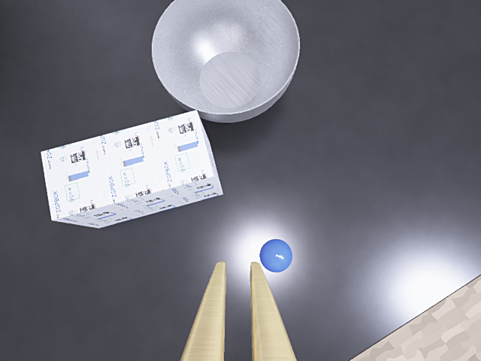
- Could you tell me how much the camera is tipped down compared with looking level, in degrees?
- 78 deg
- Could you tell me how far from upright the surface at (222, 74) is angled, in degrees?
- 90 deg
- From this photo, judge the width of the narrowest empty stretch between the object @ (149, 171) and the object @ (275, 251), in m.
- 0.089 m
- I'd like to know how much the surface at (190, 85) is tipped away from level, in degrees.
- 43 deg
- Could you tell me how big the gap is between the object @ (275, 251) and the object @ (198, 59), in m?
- 0.158 m
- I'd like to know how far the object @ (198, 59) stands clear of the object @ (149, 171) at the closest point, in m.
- 0.008 m
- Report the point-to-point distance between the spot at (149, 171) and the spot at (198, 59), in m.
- 0.222 m
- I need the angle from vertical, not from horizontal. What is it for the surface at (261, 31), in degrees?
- 34 deg
